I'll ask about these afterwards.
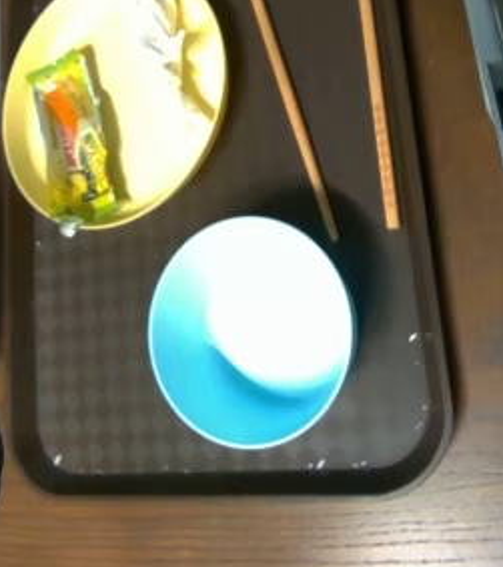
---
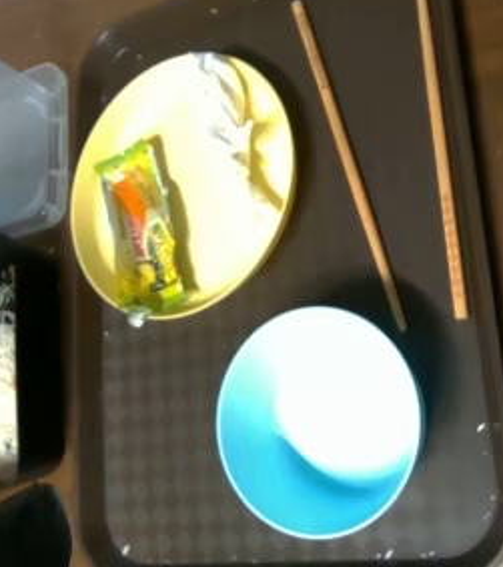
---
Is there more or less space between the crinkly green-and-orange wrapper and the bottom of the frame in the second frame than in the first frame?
Less.
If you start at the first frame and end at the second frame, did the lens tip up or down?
Up.
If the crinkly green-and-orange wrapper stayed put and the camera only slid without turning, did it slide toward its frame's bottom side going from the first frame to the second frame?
No.
